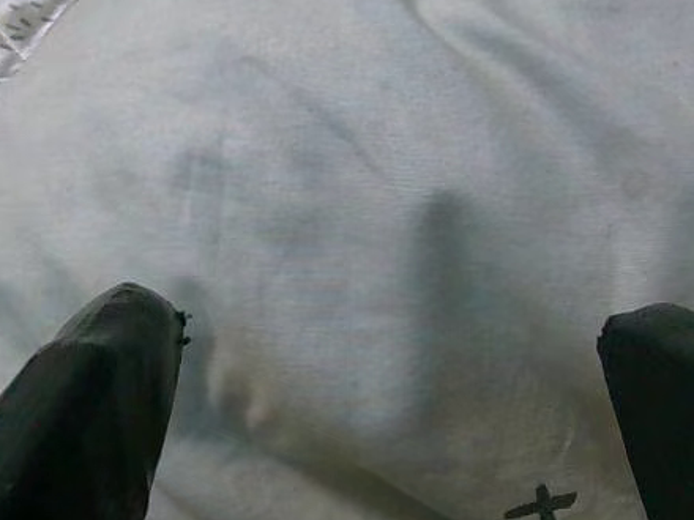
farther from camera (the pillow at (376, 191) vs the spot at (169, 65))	the spot at (169, 65)
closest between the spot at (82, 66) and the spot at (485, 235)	the spot at (485, 235)
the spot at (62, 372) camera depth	6.9 centimeters
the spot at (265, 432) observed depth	14.1 centimeters
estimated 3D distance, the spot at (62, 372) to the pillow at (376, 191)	7.2 centimeters
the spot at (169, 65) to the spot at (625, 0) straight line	10.0 centimeters
